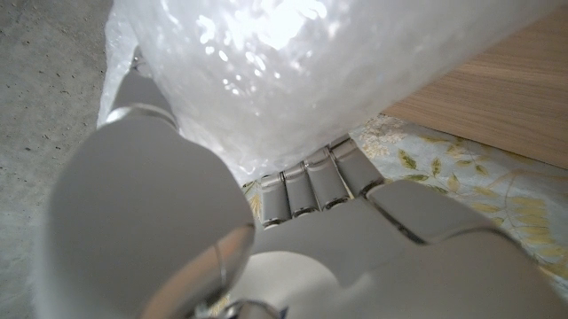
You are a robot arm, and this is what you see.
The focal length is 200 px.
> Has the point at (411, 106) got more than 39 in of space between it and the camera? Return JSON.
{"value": false}
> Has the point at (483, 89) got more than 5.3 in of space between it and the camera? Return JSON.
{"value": true}
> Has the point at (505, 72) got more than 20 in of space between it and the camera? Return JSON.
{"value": false}
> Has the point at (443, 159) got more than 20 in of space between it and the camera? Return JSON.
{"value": false}
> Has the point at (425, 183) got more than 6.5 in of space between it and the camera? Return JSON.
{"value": true}
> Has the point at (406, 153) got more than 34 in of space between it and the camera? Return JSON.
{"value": false}
